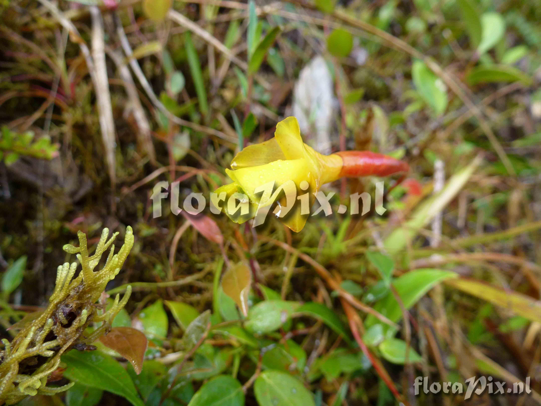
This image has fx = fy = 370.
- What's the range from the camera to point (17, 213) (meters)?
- 0.128 meters
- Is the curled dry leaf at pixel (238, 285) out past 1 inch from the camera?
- yes
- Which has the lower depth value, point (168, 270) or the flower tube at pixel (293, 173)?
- the flower tube at pixel (293, 173)
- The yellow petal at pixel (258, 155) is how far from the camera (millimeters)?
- 76 millimeters
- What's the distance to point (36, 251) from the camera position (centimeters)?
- 12.5 centimeters
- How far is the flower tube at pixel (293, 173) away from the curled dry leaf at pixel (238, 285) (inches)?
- 1.4 inches
